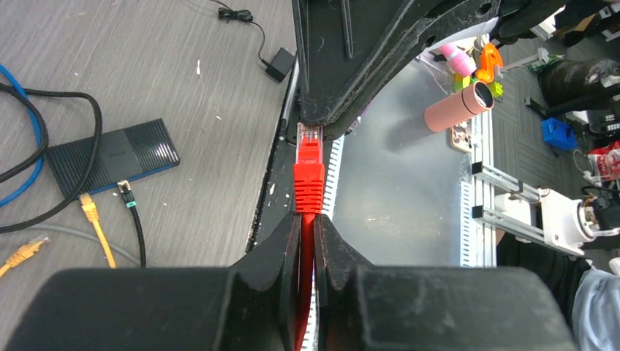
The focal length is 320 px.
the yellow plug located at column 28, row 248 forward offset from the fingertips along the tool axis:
8.3 cm
